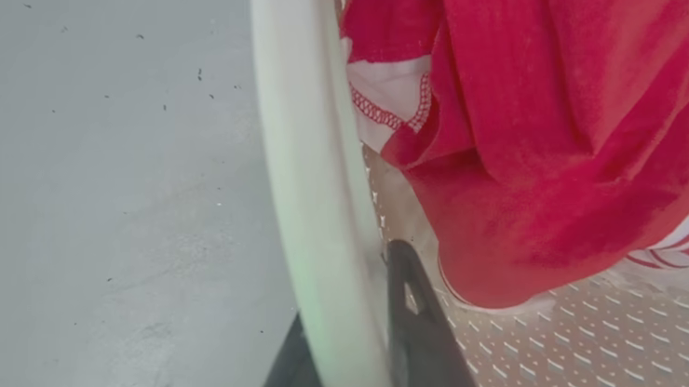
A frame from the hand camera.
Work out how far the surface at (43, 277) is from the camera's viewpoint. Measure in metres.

Maybe 0.271 metres.

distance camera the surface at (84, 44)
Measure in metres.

About 0.248 metres.

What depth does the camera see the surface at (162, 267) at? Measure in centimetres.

Close to 26.8 centimetres.

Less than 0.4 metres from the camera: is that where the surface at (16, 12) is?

yes

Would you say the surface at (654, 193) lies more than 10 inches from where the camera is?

no

